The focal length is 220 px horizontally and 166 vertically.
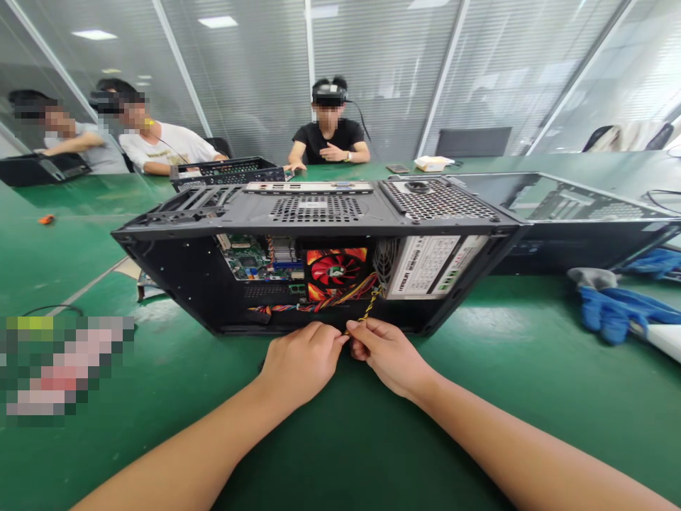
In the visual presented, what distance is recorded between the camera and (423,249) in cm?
22.0

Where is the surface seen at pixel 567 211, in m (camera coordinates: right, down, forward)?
(0.552, -0.142, 0.636)

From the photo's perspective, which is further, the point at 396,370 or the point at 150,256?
the point at 396,370

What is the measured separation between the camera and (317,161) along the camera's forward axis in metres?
1.521

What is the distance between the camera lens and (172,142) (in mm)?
1253

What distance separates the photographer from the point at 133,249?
7.39 inches

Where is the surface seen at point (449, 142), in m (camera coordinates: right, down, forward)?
(0.728, -1.026, 1.675)

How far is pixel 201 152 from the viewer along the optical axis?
135.9 centimetres

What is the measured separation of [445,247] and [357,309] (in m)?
0.247

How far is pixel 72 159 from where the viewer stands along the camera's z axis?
4.099 ft

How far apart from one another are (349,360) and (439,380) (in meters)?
0.116

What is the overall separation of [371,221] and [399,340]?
0.683ft

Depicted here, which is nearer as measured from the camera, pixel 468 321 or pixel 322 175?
pixel 468 321

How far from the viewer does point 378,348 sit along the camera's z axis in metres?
0.272

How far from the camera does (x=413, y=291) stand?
27.7 cm

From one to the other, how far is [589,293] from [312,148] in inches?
61.21

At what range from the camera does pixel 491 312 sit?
43.4cm

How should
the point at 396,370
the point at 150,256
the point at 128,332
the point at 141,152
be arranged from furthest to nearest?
the point at 141,152 → the point at 128,332 → the point at 396,370 → the point at 150,256

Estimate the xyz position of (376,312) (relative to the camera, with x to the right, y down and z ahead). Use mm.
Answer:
(65, 145, 430)

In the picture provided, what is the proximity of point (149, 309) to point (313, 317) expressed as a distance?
12.67 inches

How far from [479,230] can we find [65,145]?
227.4cm

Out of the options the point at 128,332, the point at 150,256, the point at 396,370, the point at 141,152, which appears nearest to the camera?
the point at 150,256
